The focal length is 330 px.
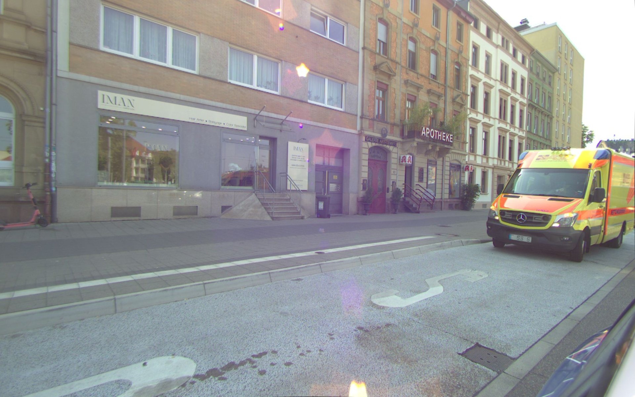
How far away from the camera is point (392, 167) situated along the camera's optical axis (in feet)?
67.0

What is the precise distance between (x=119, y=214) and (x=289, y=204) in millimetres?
6447

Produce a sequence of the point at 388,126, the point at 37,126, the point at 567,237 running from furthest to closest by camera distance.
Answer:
1. the point at 388,126
2. the point at 37,126
3. the point at 567,237

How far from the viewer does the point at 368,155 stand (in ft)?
62.3

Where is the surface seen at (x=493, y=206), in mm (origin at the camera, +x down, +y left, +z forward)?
(284, -4585, 8330)

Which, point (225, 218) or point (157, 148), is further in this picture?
point (157, 148)

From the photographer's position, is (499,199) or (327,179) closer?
(499,199)

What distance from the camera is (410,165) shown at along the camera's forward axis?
2260 centimetres

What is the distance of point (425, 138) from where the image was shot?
21.2 meters

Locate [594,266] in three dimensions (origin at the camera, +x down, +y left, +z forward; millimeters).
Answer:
(1445, -5909, 6910)

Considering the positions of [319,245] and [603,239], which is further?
[603,239]

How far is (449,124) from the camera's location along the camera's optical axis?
2286 cm

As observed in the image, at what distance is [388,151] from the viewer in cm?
2055

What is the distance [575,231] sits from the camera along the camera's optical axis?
280 inches

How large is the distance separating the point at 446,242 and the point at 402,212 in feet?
40.4

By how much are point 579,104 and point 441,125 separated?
4157 cm

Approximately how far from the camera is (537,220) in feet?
24.6

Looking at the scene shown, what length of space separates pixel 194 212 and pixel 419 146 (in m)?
15.6

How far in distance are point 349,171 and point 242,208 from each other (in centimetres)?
725

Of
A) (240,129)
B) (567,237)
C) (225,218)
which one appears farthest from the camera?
(240,129)

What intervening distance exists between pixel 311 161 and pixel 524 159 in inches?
372

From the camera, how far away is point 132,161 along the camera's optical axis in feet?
54.0

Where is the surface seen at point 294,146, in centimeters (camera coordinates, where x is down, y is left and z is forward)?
(-221, 89, 1572)
